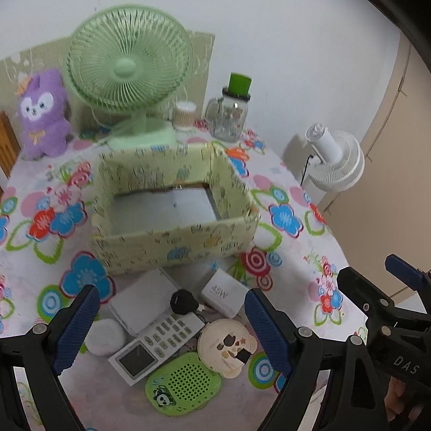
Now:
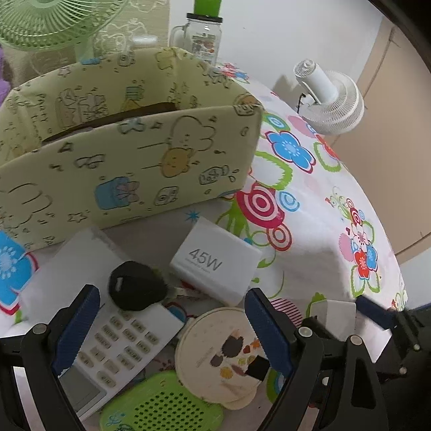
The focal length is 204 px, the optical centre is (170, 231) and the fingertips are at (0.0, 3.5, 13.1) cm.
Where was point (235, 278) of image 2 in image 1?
[234, 303]
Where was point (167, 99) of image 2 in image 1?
[204, 179]
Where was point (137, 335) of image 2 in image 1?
[180, 328]
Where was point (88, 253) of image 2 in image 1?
[158, 283]
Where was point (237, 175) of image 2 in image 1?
[242, 246]
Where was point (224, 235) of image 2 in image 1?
[230, 279]
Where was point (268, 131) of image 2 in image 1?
[271, 205]
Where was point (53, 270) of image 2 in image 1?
[135, 292]
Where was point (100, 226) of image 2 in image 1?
[161, 267]
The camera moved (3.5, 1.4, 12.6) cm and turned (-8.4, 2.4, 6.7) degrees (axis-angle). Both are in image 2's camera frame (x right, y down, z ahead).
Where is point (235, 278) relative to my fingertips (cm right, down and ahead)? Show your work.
Same point in image 1: (234, 303)
Lens distortion: too large to triangulate
Estimated depth ≈ 13.3 cm
Right of the camera ≈ 4.4 cm
Down from the camera ≈ 3.2 cm
Offset = (right, down, depth) − fingertips = (4.4, 3.2, 13.3) − (0.0, 3.5, 13.1) = (4.4, -0.3, 0.2) cm
Would the fingertips close on that exact spot? maybe
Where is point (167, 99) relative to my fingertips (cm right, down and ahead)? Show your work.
Same point in image 1: (204, 179)
Lens distortion: too large to triangulate
Estimated depth ≈ 21.5 cm
Right of the camera ≈ -0.4 cm
Down from the camera ≈ -16.5 cm
Offset = (right, down, depth) − fingertips = (-0.4, -16.5, 21.5) − (0.0, 3.5, 13.1) = (-0.4, -20.0, 8.4) cm
Would the fingertips close on that exact spot? no
